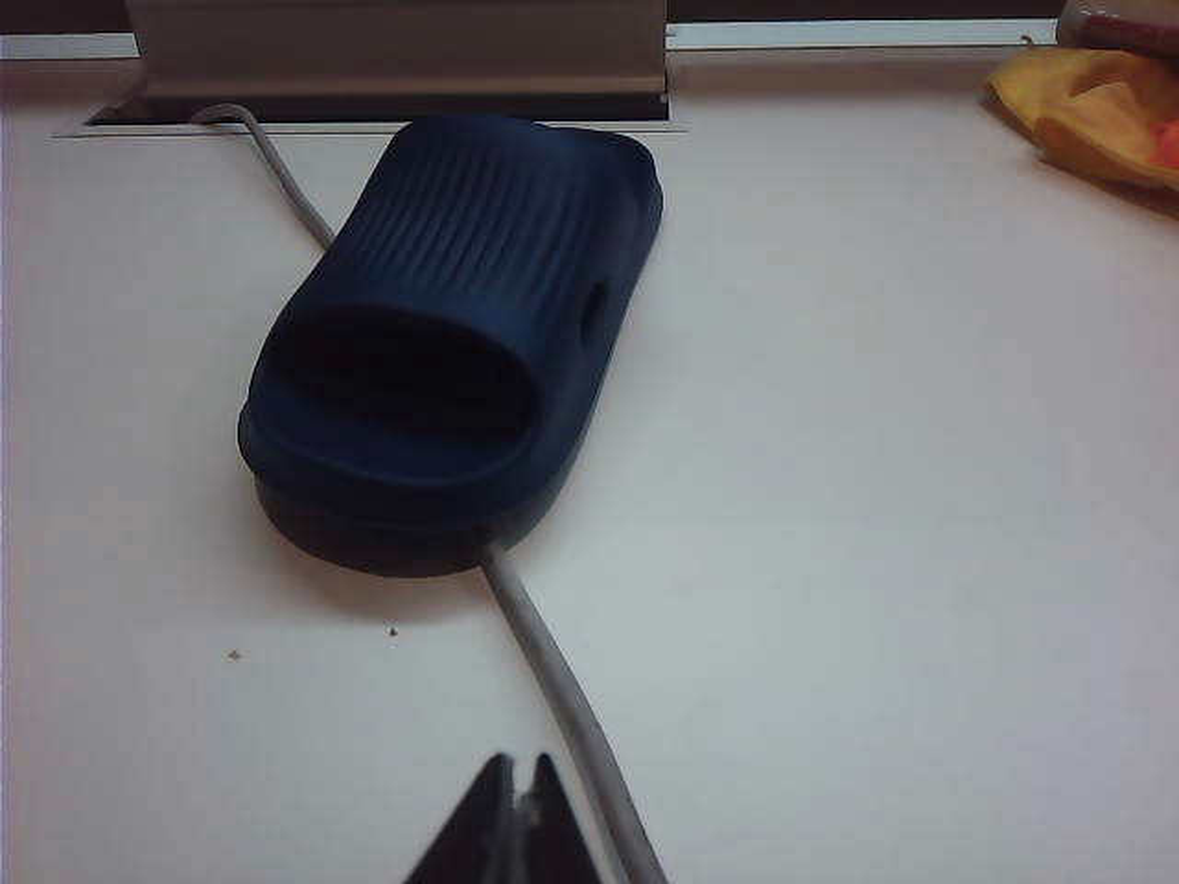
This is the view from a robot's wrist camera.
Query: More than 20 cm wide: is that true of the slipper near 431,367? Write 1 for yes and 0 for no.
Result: 0
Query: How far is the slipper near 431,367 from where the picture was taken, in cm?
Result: 27.2 cm.
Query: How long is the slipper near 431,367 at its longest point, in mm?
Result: 159 mm.
